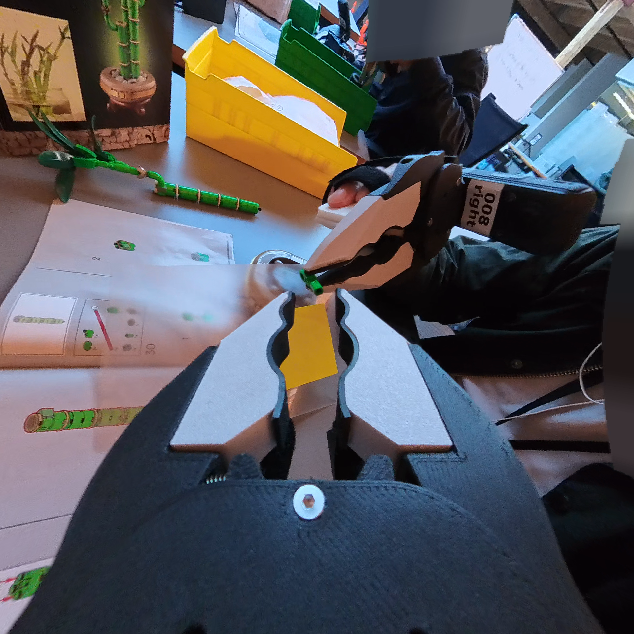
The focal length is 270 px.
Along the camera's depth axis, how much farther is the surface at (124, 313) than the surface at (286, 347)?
12.2 cm
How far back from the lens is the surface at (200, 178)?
39.8 cm
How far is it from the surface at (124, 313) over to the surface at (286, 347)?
19.8 cm
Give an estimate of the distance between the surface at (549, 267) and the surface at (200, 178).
50.1 cm
